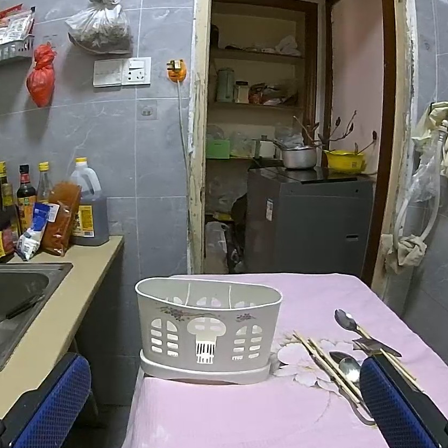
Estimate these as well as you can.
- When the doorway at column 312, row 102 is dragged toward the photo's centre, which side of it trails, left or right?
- Right.
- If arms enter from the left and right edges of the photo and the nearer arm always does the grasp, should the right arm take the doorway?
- Yes.
